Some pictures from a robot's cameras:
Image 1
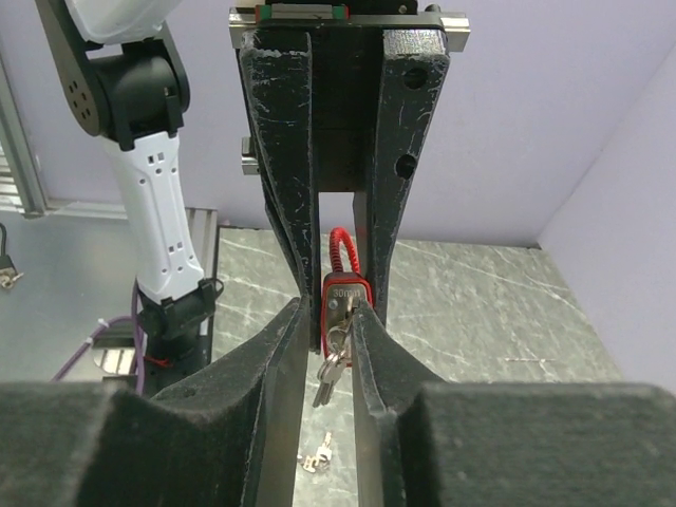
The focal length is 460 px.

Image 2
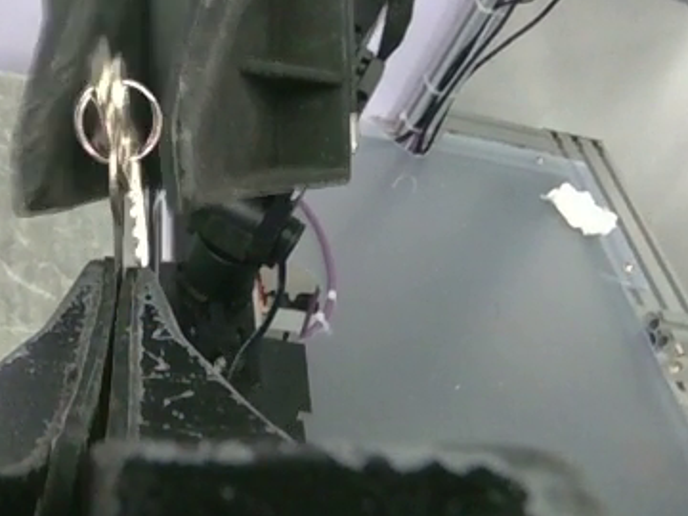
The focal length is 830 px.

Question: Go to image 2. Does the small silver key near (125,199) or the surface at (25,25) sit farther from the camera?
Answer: the surface at (25,25)

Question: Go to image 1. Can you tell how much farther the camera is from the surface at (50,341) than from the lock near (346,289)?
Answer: 45.1 centimeters

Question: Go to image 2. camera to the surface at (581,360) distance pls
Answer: 85.6 centimeters

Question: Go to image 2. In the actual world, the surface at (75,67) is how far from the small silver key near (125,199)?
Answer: 2.9 centimeters

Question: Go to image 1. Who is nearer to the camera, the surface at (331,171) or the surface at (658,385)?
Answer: the surface at (331,171)

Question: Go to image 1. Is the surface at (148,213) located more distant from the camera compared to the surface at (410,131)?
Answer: yes

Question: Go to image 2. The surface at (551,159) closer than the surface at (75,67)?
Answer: no

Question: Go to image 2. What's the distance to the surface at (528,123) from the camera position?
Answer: 115.5 centimeters

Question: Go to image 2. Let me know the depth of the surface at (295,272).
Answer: 77.3 centimeters

